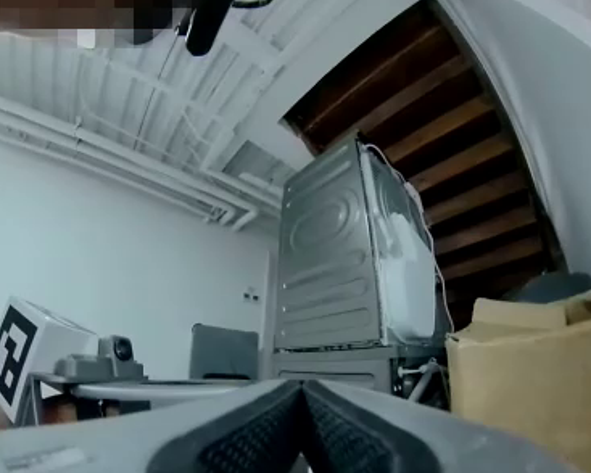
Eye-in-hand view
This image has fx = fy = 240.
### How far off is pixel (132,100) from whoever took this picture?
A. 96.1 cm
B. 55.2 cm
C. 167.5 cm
C

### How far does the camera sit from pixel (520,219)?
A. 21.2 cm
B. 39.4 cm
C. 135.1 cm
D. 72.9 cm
C

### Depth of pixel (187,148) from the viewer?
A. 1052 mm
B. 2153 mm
B

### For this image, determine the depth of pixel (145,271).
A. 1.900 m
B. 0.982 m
A

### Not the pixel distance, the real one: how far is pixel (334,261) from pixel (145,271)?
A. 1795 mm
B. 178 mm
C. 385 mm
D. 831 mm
A

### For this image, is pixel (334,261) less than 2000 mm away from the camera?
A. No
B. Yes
B

